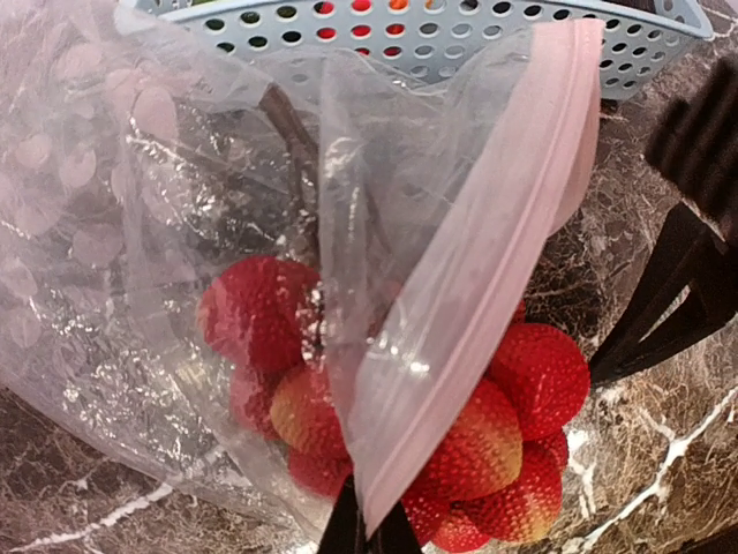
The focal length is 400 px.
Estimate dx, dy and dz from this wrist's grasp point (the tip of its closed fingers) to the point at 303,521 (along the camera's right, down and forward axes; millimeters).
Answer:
(-28, 58, 65)

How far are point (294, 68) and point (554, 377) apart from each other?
0.167m

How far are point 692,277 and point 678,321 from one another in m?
0.033

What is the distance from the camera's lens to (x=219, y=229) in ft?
0.566

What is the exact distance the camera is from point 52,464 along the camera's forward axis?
16.1cm

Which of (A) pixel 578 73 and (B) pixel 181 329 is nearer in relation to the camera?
(A) pixel 578 73

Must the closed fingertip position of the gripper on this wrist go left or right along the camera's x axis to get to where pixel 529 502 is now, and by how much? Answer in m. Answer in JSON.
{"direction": "right", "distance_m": 0.053}

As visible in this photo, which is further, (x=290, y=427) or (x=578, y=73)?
(x=290, y=427)

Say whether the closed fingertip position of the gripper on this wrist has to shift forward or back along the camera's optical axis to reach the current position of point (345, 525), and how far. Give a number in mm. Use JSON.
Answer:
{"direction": "back", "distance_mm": 26}

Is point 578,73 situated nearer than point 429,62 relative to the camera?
Yes

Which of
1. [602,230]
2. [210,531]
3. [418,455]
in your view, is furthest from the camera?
[602,230]

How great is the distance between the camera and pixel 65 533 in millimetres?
152

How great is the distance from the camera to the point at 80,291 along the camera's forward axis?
0.162 metres

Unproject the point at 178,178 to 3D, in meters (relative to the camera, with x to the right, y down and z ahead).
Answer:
(-0.086, -0.048, 0.172)

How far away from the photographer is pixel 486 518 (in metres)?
0.112

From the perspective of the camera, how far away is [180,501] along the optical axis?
16.0 cm

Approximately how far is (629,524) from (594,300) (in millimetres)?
132

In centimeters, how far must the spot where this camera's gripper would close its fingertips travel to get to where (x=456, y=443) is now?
2.6

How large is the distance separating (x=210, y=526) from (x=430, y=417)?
0.491 feet

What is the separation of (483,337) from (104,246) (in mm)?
173

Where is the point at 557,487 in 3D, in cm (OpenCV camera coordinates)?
(6.6, 7.0, 10.8)

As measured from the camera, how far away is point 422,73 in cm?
18.0

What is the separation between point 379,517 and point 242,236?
135 mm

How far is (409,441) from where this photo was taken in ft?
0.259

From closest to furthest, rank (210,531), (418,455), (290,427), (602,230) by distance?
(418,455), (290,427), (210,531), (602,230)

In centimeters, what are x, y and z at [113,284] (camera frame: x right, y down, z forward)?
(-11.7, 0.3, 16.4)

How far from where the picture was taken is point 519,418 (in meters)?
0.104
